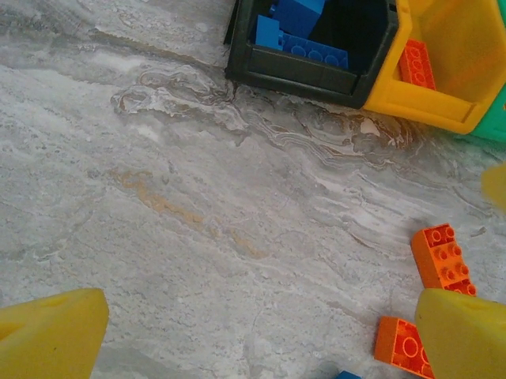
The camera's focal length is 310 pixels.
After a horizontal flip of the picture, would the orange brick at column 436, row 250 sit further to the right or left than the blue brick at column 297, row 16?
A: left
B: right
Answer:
A
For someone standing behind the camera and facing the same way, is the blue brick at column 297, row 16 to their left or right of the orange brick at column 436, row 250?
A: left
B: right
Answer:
A
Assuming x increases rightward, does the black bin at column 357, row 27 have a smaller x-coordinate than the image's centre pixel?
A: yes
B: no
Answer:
B
